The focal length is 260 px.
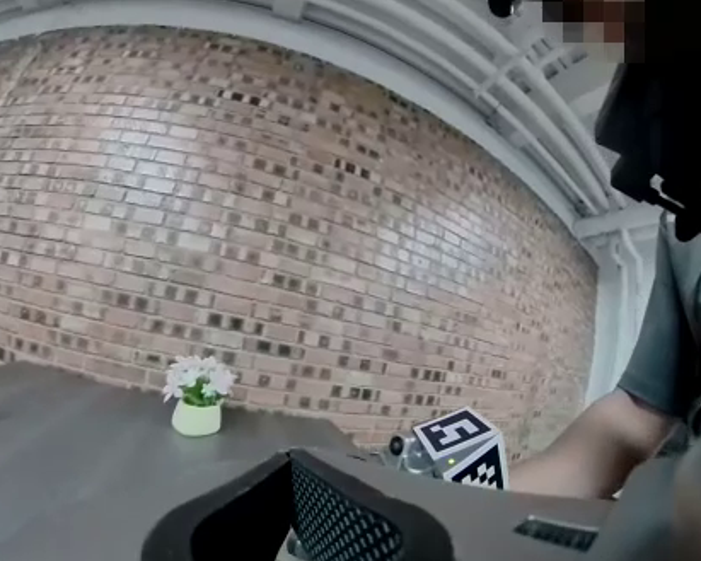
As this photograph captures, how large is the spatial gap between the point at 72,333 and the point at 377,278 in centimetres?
117.9

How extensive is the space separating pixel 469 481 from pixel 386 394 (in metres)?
0.95

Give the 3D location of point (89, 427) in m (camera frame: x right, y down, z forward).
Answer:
(-0.565, 0.315, 0.325)

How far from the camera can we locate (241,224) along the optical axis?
0.86m

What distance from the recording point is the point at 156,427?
1.490 feet

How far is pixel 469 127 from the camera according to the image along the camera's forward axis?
5.077 ft

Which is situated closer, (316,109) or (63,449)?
(63,449)

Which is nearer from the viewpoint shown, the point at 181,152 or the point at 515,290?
the point at 181,152

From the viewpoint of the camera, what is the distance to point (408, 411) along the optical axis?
109.3cm

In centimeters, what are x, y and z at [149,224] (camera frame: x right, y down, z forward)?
(-67.3, -22.0, 71.5)

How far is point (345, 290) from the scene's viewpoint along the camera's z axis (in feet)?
3.32

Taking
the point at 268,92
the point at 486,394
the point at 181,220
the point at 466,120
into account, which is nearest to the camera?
the point at 181,220

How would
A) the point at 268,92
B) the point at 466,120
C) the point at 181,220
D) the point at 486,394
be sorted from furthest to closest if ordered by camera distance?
the point at 466,120 → the point at 486,394 → the point at 268,92 → the point at 181,220

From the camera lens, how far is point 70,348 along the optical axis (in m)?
0.53

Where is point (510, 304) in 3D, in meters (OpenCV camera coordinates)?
(0.982, 0.121, 1.515)

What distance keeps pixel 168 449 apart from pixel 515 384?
1.87 metres

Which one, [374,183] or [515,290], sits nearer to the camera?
[374,183]

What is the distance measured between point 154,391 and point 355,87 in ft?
5.29

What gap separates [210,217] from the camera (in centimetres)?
81.6

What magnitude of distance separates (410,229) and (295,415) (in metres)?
0.93

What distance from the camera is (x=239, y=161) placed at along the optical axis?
888 millimetres

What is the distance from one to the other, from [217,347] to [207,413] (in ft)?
0.95

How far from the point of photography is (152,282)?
69.9 cm
